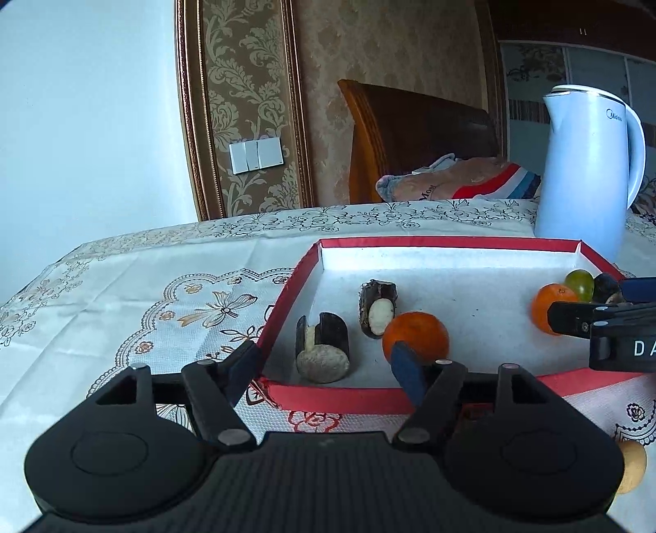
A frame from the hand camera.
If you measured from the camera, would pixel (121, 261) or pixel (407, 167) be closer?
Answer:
pixel (121, 261)
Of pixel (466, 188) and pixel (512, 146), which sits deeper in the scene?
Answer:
pixel (512, 146)
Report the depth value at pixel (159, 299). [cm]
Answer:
roughly 30 centimeters
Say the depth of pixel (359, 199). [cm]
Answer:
roughly 119 centimeters
